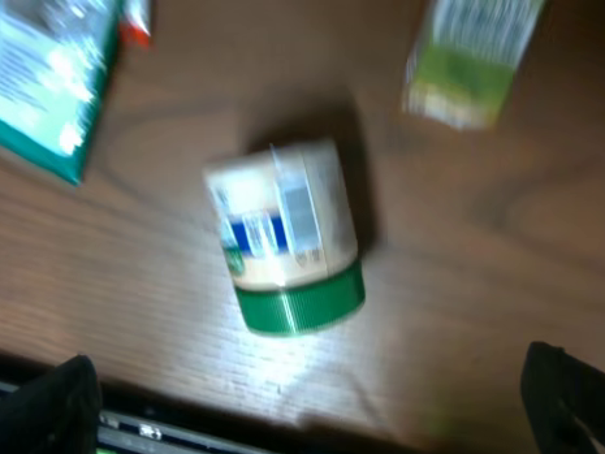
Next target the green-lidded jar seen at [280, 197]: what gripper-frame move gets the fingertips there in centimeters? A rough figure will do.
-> left: 1 centimeter, up: 1 centimeter, forward: 10 centimeters
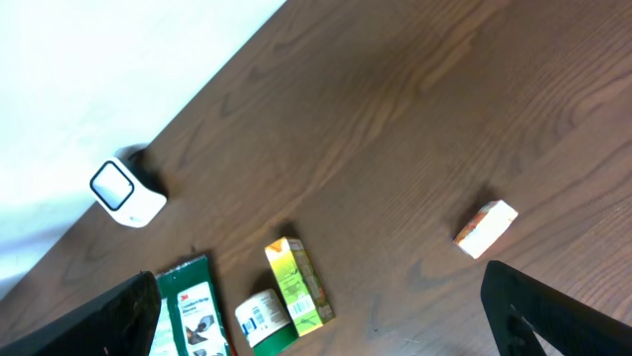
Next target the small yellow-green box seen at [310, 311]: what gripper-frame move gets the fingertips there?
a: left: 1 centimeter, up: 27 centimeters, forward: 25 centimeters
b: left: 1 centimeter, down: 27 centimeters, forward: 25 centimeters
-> b
